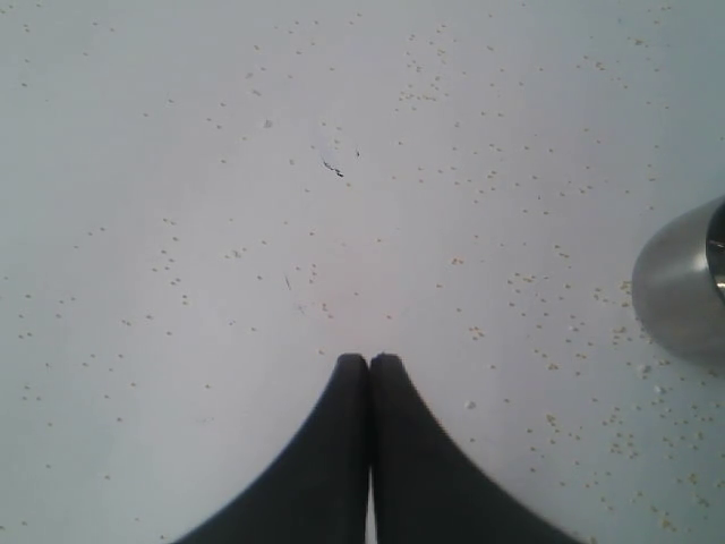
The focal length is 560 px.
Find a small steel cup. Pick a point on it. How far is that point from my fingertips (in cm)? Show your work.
Where the fingertips would meet: at (368, 395), depth ~ 12.0 cm
Small steel cup: at (677, 278), depth ~ 23.5 cm
Forward = object depth - fingertip depth = 23.5 - 12.0 = 11.5 cm
Right of the fingertips ~ 13.1 cm
Down from the fingertips ~ -1.9 cm
Distance = sqrt(forward**2 + right**2 + down**2) = sqrt(11.5**2 + 13.1**2 + (-1.9)**2) = 17.5 cm
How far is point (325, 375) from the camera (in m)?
0.287
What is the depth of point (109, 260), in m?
0.307
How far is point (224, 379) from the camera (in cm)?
28.8
